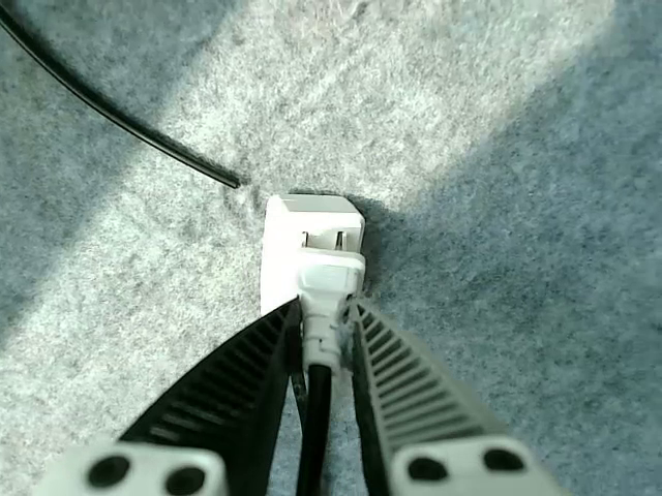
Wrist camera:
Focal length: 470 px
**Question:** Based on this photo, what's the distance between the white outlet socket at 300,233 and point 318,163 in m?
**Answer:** Just about 0.028 m.

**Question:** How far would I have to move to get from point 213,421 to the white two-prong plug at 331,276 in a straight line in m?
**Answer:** 0.054 m or so.

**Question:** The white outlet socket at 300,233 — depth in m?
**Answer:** About 0.146 m from the camera.

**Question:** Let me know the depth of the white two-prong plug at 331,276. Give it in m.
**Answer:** About 0.129 m from the camera.

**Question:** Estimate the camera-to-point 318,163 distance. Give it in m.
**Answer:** Estimated at 0.159 m.

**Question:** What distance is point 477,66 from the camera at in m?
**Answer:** Around 0.143 m.

